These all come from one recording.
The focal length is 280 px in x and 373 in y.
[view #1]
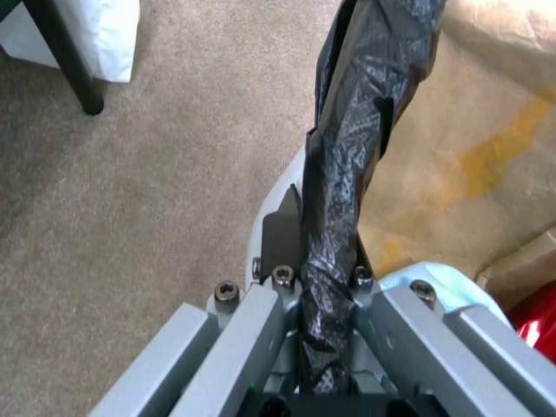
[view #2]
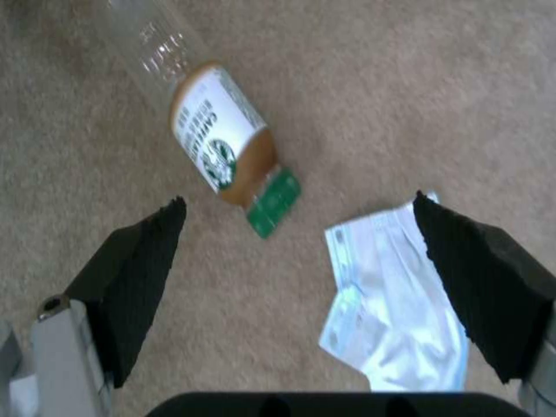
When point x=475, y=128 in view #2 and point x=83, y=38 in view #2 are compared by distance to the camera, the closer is point x=475, y=128 in view #2.
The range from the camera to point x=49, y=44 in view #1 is 28 cm.
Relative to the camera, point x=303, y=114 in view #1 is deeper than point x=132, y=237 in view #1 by 11 cm.
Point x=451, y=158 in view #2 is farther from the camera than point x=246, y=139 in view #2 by 3 cm.
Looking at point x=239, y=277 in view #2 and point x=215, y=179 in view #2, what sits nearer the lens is point x=215, y=179 in view #2.
